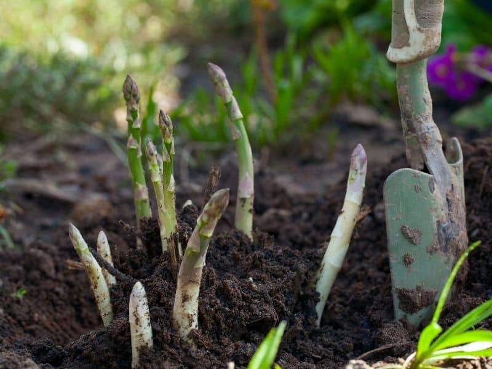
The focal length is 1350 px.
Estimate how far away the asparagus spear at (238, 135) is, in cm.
106.0
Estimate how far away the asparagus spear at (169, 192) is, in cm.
98.3
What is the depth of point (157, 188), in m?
1.00
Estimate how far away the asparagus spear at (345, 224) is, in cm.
103.4
